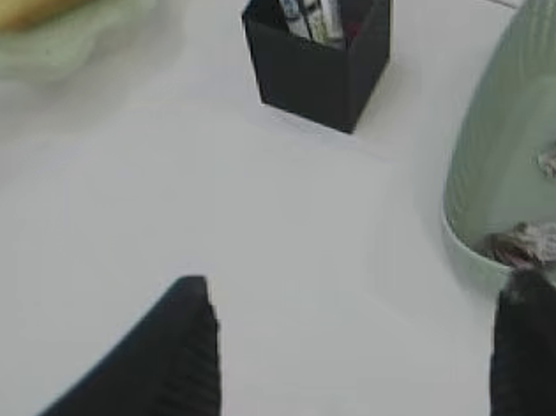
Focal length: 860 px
depth from camera for point (479, 242)
Answer in mm. Leave out the unit. Answer: 551
Measure point (246, 401) to point (419, 175), straight line. Answer in mm. Leave out the unit. Answer: 182
Can you measure point (479, 242) to point (496, 48) in mm? Leave out the unit. Answer: 126
What distance is point (537, 348) from the camera at in mm? Leave out the unit. Answer: 96
Depth to point (426, 265), please. Answer in mm. Leave out the unit. Answer: 556
Tell me the distance from the viewpoint to point (496, 48). Answer in mm. Leave out the unit. Answer: 512
